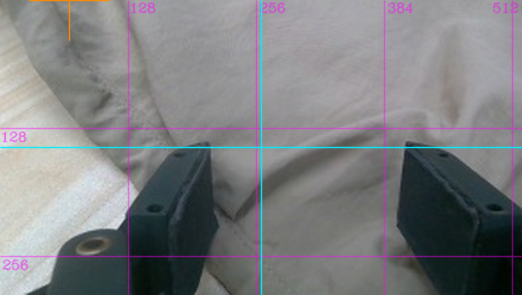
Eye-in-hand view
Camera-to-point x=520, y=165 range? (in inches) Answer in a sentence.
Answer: The z-distance from the camera to point x=520, y=165 is 4.1 inches.
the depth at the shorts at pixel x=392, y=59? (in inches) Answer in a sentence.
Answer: From the viewpoint of this photo, the shorts at pixel x=392, y=59 is 5.0 inches away.
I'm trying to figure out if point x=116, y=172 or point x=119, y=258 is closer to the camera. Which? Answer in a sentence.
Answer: Point x=116, y=172 and point x=119, y=258 differ in depth, and the closer of them is point x=119, y=258.
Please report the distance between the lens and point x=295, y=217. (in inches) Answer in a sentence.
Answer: Seen from the camera, point x=295, y=217 lies at a depth of 3.8 inches.
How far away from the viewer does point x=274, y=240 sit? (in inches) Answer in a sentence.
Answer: The distance between the lens and point x=274, y=240 is 3.7 inches.
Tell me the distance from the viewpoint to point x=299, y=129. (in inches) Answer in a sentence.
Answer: In camera coordinates, point x=299, y=129 has a depth of 4.2 inches.
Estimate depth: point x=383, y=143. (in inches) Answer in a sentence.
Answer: The distance between the lens and point x=383, y=143 is 4.1 inches.
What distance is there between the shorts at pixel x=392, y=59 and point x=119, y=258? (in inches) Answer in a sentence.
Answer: The distance separating the shorts at pixel x=392, y=59 and point x=119, y=258 is roughly 4.1 inches.
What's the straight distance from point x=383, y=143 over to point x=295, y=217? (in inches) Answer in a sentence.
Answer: Between point x=383, y=143 and point x=295, y=217, the distance is 1.3 inches.
